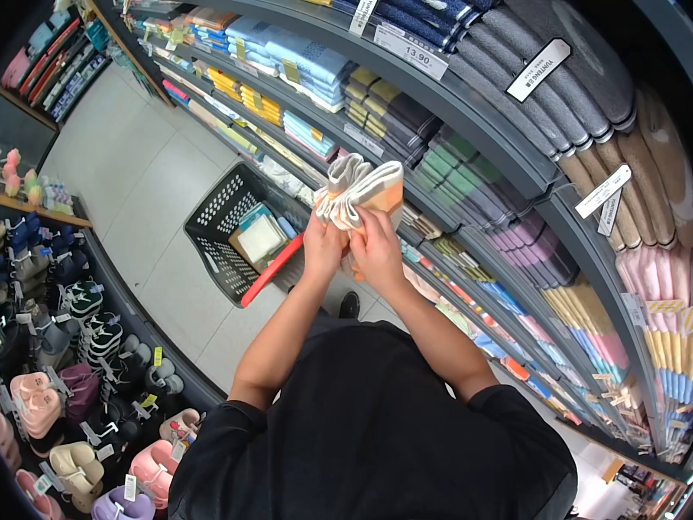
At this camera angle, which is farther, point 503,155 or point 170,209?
point 170,209

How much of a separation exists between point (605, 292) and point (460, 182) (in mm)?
312

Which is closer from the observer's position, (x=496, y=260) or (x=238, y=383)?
(x=238, y=383)

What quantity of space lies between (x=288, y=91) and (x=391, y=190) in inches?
14.19

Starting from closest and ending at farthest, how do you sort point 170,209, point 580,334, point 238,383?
point 238,383
point 580,334
point 170,209

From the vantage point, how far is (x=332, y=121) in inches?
20.66

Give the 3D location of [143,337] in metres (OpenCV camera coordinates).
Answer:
(-1.384, 0.502, 1.352)

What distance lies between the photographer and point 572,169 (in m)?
0.233

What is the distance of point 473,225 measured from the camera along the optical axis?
49.6 cm

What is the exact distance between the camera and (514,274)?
53.9 centimetres

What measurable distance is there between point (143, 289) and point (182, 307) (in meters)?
0.435

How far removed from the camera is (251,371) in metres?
0.367

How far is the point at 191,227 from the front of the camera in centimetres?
101.7

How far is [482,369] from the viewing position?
1.228ft

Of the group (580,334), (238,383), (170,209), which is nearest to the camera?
(238,383)

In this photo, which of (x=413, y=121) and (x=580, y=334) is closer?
(x=413, y=121)

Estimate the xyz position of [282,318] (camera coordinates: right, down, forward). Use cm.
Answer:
(-9.9, 9.0, 39.7)

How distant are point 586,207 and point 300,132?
740mm

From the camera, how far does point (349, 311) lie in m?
1.473

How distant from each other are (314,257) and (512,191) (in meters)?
0.323

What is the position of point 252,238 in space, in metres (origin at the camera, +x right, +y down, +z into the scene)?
(-0.492, -0.113, 1.324)

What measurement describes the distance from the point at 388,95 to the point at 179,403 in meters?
1.859

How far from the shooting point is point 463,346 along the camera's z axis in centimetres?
38.5
